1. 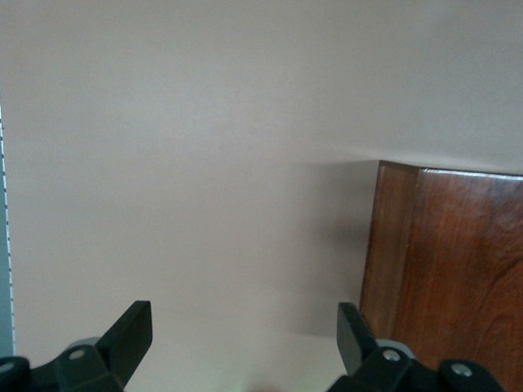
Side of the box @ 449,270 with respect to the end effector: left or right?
Looks like right.

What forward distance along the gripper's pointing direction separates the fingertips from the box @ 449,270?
Around 287 mm forward.

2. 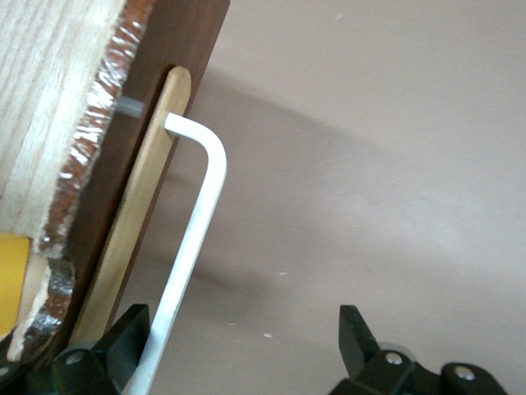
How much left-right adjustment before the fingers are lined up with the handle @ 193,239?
About 20 mm to the left.

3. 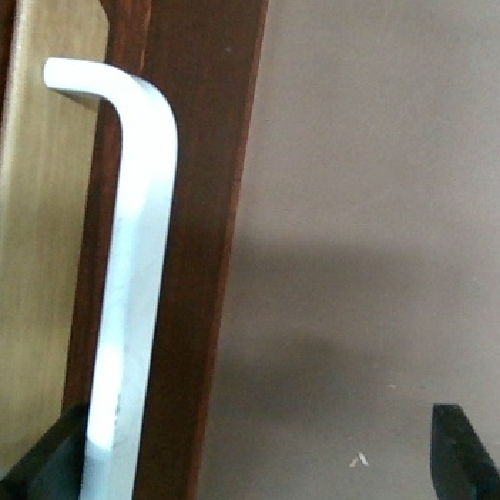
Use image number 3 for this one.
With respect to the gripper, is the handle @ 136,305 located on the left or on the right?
Pretty sure it's left.

